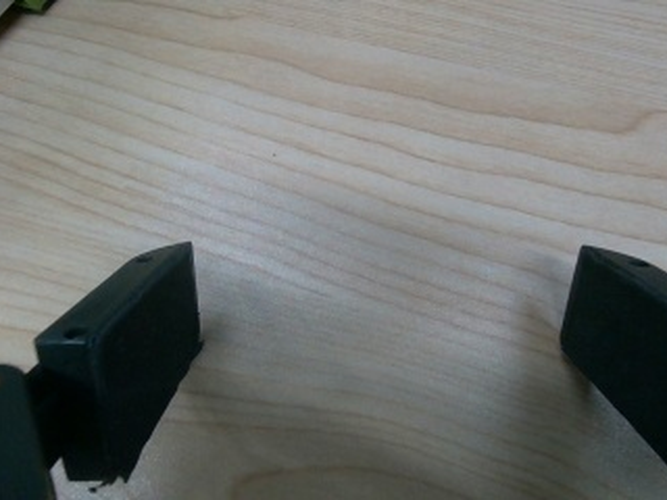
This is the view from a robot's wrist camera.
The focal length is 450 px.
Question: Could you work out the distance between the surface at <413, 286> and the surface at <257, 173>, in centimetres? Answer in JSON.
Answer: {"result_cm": 5.1}

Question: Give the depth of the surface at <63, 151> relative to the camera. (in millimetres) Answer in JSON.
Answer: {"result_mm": 127}

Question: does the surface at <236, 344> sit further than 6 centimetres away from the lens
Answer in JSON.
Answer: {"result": true}

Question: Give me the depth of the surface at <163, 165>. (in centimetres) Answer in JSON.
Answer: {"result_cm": 12.4}

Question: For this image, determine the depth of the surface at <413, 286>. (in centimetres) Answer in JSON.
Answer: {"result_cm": 10.7}

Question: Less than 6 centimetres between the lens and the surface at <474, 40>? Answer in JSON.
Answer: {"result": false}

